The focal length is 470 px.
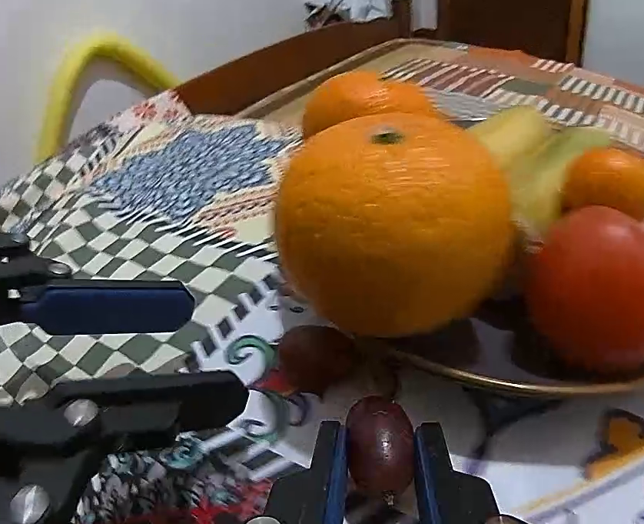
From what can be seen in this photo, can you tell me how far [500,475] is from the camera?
12.0 centimetres

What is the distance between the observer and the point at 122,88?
4.196 ft

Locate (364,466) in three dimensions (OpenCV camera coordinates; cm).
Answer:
(1.0, 4.9, 10.7)

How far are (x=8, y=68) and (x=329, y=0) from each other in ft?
4.570

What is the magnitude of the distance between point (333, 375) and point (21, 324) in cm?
15.8

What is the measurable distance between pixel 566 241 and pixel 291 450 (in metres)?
0.101

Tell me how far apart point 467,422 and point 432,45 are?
128.8cm

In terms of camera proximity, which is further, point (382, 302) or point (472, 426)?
point (472, 426)

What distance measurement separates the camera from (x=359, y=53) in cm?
114.5

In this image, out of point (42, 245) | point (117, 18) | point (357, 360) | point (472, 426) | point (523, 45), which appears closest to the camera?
point (472, 426)

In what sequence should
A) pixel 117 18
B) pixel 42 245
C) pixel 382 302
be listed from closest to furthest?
1. pixel 382 302
2. pixel 42 245
3. pixel 117 18

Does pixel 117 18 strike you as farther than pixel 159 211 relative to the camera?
Yes

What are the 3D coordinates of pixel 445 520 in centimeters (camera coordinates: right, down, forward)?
(2.2, 4.6, 7.4)

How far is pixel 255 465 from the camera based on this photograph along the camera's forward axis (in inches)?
5.24

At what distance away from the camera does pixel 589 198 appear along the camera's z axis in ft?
0.443

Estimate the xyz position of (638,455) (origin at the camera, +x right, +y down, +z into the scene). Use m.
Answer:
(0.099, 0.059, 0.116)

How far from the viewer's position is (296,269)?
0.122 meters

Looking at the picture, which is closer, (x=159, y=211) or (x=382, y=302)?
(x=382, y=302)

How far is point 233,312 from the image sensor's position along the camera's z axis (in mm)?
190

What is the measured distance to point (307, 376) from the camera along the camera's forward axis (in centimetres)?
15.7

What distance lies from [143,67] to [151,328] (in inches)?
54.40

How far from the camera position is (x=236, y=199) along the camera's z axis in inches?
10.48

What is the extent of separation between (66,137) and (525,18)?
229.1 centimetres
